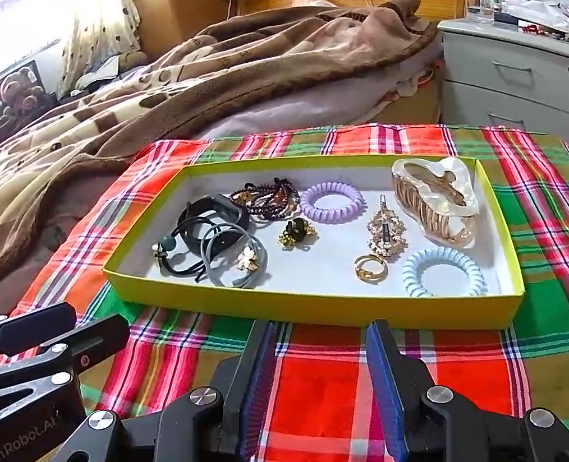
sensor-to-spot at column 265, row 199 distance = 0.308 m
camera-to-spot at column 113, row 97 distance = 1.044 m
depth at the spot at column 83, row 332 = 0.127 m
